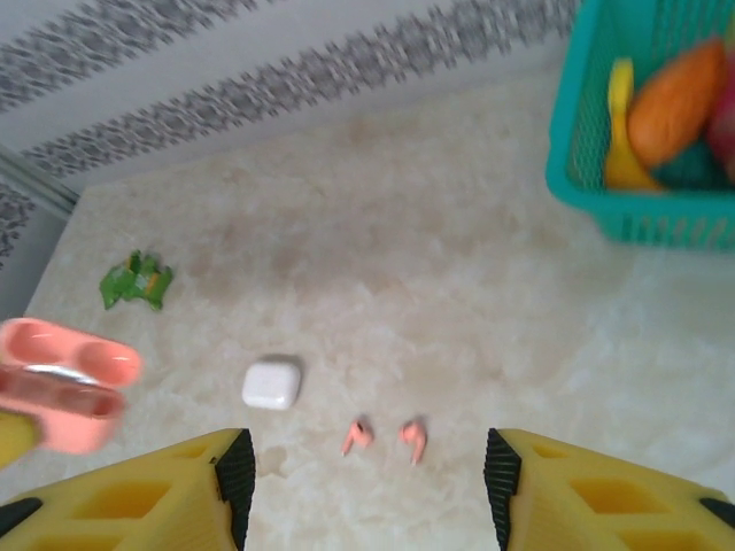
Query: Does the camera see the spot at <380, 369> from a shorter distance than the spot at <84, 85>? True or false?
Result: True.
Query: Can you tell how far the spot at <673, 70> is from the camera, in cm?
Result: 35.2
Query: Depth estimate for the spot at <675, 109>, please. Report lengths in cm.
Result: 34.5
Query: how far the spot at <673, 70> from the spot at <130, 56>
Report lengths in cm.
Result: 57.6
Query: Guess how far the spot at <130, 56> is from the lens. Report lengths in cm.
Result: 54.6
